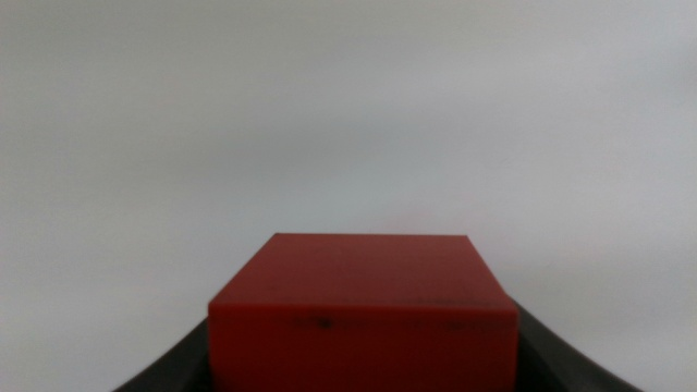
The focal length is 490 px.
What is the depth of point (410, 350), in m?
0.087
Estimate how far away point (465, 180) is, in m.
0.243
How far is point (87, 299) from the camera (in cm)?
26.6
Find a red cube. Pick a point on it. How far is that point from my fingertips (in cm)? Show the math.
Where the fingertips would meet: pixel (371, 331), depth ≈ 11.9 cm
Red cube: pixel (352, 311), depth ≈ 8.6 cm
Forward = object depth − fingertip depth = 8.6 − 11.9 = -3.3 cm
Right of the fingertips ≈ -0.5 cm
Down from the fingertips ≈ -1.2 cm
Total distance = √(forward² + right² + down²) = √((-3.3)² + (-0.5)² + (-1.2)²) = 3.5 cm
